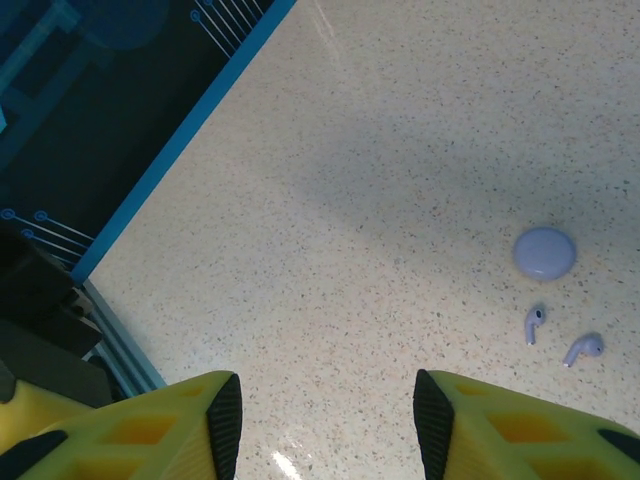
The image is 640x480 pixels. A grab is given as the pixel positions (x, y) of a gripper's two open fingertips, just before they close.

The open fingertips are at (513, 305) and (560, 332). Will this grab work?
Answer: Yes

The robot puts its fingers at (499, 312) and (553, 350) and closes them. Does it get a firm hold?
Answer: No

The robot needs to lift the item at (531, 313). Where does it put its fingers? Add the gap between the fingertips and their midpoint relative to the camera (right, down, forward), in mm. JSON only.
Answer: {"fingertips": [[511, 307], [559, 334]], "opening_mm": 42, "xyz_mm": [185, 66, 337]}

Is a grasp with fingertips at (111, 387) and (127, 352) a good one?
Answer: Yes

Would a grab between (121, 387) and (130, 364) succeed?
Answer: Yes

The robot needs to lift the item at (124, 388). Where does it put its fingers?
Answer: [[121, 394], [136, 369]]

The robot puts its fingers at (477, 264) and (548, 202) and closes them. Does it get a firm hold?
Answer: No

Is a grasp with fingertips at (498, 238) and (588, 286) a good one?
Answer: Yes

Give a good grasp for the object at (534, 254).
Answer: [[501, 254], [588, 260]]

